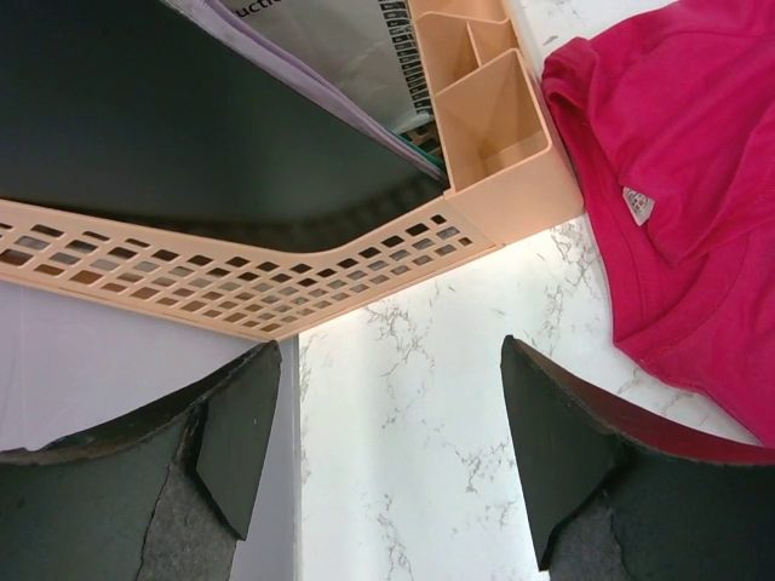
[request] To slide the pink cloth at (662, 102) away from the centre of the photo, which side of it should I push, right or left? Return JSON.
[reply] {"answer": "left"}
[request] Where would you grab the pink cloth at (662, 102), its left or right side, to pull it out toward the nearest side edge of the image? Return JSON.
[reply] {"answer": "right"}
